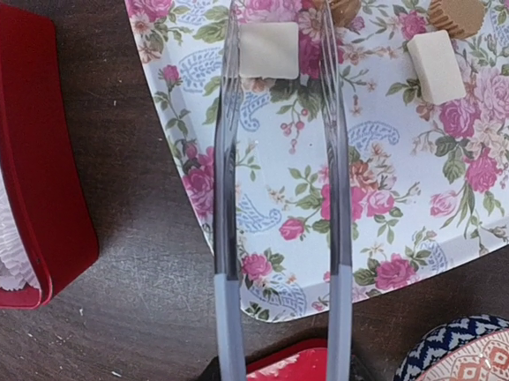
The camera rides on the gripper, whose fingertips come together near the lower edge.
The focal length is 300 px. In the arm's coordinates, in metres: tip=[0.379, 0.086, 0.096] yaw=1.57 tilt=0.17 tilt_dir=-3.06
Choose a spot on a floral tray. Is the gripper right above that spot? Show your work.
Floral tray: at (449, 178)
Spot straight below the gripper: (286, 268)
Offset right in the image ~ 0.096 m
Offset up in the image ~ 0.053 m
Image right, in the arm's axes = (cos(yaw), sin(yaw)) = (cos(1.57), sin(1.57)) = (0.001, 1.000)
Image up, in the arm's axes = (-sin(yaw), cos(yaw)) = (-1.000, 0.001)
Move = offset right * image right + offset up * image up = 0.096 * (0.001, 1.000) + 0.053 * (-1.000, 0.001) = (-0.053, 0.096) m
Goal = tip + move = (0.379, 0.086) + (-0.053, 0.096) = (0.326, 0.182) m
Distance to move = sqrt((-0.053)**2 + 0.096**2) = 0.110 m
Lined up (within 0.02 m)? 0.110 >= 0.02, so no
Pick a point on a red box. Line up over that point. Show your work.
Red box: at (41, 183)
Spot straight below the gripper: (286, 268)
Offset right in the image ~ -0.130 m
Offset up in the image ~ 0.062 m
Image right, in the arm's axes = (cos(yaw), sin(yaw)) = (cos(1.57), sin(1.57)) = (0.001, 1.000)
Image up, in the arm's axes = (-sin(yaw), cos(yaw)) = (-1.000, 0.001)
Move = offset right * image right + offset up * image up = -0.130 * (0.001, 1.000) + 0.062 * (-1.000, 0.001) = (-0.062, -0.130) m
Goal = tip + move = (0.379, 0.086) + (-0.062, -0.130) = (0.317, -0.044) m
Distance to move = sqrt((-0.062)**2 + (-0.130)**2) = 0.144 m
Lined up before moving (within 0.02 m)? 0.144 >= 0.02, so no
